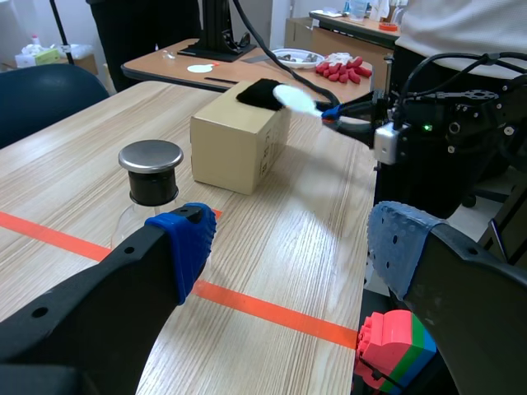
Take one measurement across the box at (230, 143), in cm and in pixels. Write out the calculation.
Real size ~ 13.6 cm
Opposite edges: (202, 181), (257, 108)
Size in pixels = sqrt((257 - 202)**2 + (181 - 108)**2) = 91 px
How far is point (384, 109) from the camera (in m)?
0.438
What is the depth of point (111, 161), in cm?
52.5
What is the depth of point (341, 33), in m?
1.769
